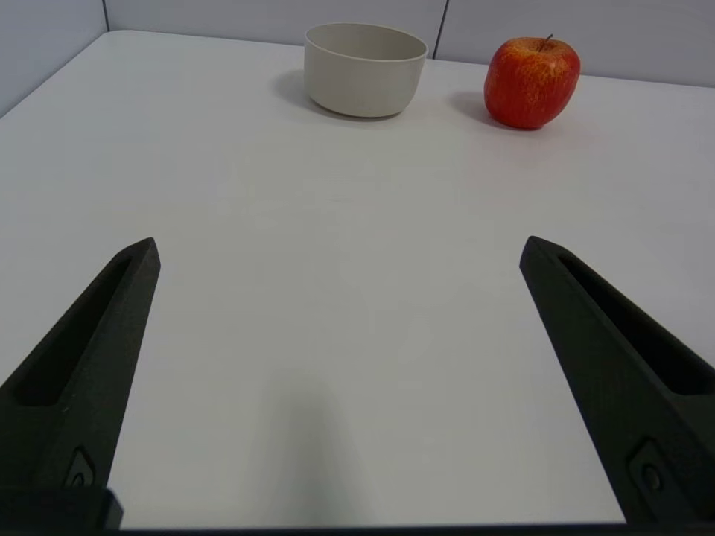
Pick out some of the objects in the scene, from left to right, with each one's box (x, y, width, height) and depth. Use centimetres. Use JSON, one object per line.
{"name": "white bowl", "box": [304, 23, 124, 95], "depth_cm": 39.4}
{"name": "red apple", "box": [484, 36, 97, 93], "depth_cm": 41.3}

